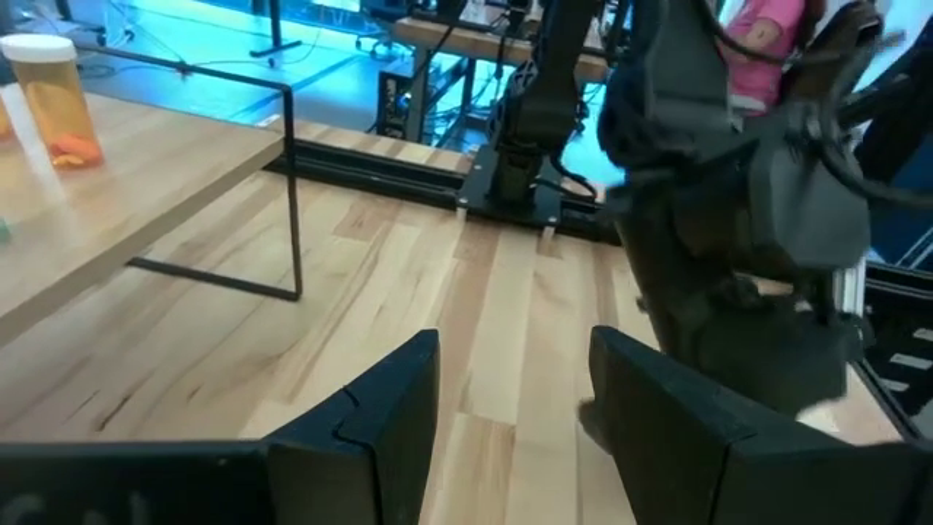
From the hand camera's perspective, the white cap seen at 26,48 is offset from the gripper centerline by eight centimetres up.
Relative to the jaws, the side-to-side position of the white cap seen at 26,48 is twenty-one centimetres to the left.
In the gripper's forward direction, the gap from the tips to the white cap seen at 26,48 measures fourteen centimetres.
